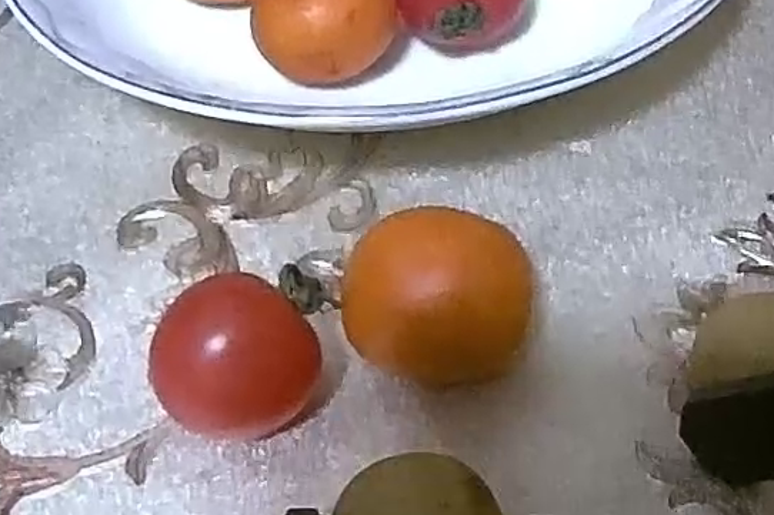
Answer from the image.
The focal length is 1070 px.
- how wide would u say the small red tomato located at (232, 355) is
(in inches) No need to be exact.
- 1 inch
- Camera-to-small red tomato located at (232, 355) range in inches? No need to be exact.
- 7 inches
